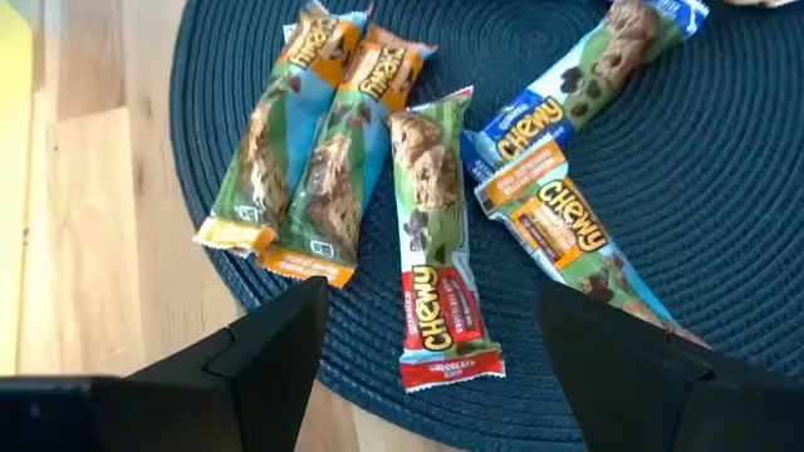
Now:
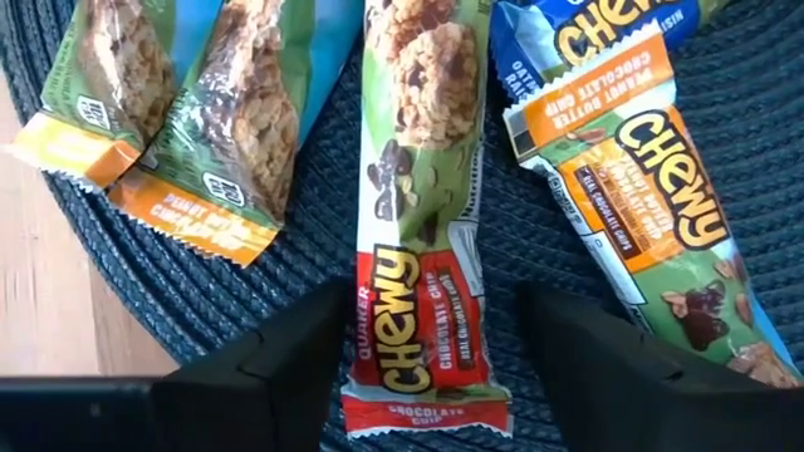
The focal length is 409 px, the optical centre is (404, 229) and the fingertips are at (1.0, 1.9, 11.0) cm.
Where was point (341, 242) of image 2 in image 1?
[387, 276]
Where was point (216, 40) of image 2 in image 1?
[313, 169]
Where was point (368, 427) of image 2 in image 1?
[417, 385]
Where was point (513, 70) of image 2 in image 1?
[476, 165]
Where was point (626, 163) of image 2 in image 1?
[544, 209]
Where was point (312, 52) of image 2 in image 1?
[364, 168]
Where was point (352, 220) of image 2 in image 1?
[393, 261]
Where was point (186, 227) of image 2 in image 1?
[302, 272]
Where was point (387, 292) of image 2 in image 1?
[421, 290]
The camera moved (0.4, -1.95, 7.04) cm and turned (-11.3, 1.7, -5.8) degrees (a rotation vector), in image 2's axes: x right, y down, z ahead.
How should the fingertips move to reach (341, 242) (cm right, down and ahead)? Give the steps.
Same point in image 1: (387, 276)
Lens distortion: small
Without the rotation = (387, 276) rotated by (11.3, -1.7, 5.8) degrees = (374, 193)
Disparity in y = 193 − 242 = -49 px
Pixels from centre = 193 − 229 = -36 px
Depth = (focal length × move down − pixels from centre × move ahead) ÷ disparity = (409 × (-1.95) − (-36) × 7.04) ÷ (-49) = (-797.55 − (-253.44)) ÷ (-49) = -544.11 ÷ (-49) = 11.1 cm
Right of the camera = (x − centre x) × depth ÷ focal length = (341 − 404) × 11.1 ÷ 409 = -1.7 cm
Down from the camera = (y − centre y) × depth ÷ focal length = (242 − 229) × 11.1 ÷ 409 = 0.4 cm
From the fingertips = (right, down, depth) − fingertips = (-1.7, 0.4, 11.1) − (1.0, 1.9, 11.0) = (-2.7, -1.5, 0.1) cm
Between the fingers? maybe
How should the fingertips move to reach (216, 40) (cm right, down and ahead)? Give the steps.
Same point in image 1: (313, 169)
Lens distortion: small
Without the rotation = (313, 169) rotated by (11.3, -1.7, 5.8) degrees = (306, 72)
Disparity in x = 306 − 216 = 90 px
Pixels from centre = 306 − 404 = -98 px
Depth = (focal length × move right − pixels from centre × move ahead) ÷ disparity = (409 × 0.4 − (-98) × 7.04) ÷ 90 = (163.6 − (-689.92)) ÷ 90 = 853.52 ÷ 90 = 9.5 cm
Right of the camera = (x − centre x) × depth ÷ focal length = (216 − 404) × 9.5 ÷ 409 = -4.4 cm
Down from the camera = (y − centre y) × depth ÷ focal length = (40 − 229) × 9.5 ÷ 409 = -4.4 cm
From the fingertips = (right, down, depth) − fingertips = (-4.4, -4.4, 9.5) − (1.0, 1.9, 11.0) = (-5.4, -6.3, -1.5) cm
Between the fingers? no
